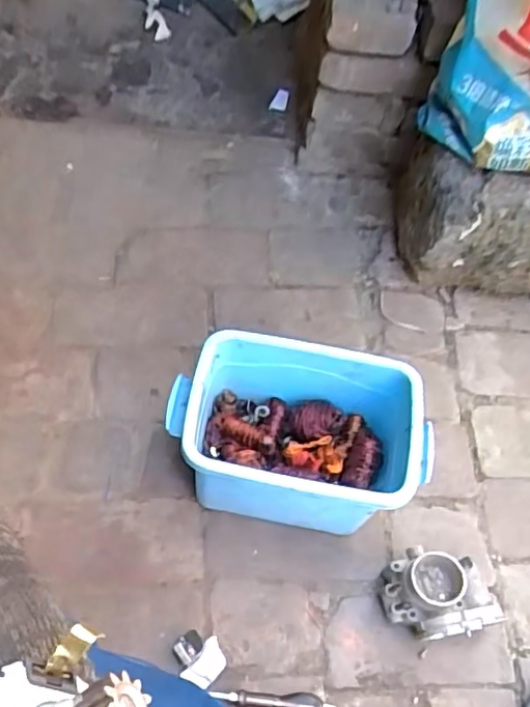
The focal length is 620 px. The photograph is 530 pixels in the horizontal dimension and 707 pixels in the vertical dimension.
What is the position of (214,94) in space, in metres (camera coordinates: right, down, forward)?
(-0.101, -0.425, 1.226)

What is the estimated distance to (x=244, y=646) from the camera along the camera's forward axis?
2.256 feet

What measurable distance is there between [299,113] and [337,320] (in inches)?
15.65

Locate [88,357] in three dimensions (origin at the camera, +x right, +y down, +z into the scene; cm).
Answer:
(-26.2, 1.5, 90.7)

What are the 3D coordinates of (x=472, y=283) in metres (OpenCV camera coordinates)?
(0.299, -0.082, 1.010)

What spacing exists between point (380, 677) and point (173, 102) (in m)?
0.980

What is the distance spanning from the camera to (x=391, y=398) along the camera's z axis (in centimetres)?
78.3

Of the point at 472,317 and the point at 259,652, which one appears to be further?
the point at 472,317

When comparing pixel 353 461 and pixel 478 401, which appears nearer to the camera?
pixel 353 461

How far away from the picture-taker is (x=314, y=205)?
1093 millimetres

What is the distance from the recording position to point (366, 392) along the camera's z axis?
791mm

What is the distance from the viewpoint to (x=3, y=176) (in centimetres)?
109.3

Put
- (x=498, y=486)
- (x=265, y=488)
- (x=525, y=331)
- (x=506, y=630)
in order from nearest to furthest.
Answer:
(x=265, y=488) < (x=506, y=630) < (x=498, y=486) < (x=525, y=331)

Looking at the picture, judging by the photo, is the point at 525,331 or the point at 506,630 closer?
the point at 506,630

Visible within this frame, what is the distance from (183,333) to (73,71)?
61.5cm

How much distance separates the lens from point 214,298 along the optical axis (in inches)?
38.67

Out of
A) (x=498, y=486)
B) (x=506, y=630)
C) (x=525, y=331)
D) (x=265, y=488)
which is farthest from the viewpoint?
(x=525, y=331)

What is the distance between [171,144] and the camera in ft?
3.772

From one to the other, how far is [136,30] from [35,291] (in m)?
0.562

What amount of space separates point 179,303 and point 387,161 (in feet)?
1.353

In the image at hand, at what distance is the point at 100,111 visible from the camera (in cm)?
117.3

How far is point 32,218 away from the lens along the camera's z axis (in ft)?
3.451

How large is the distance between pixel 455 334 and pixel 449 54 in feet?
1.140
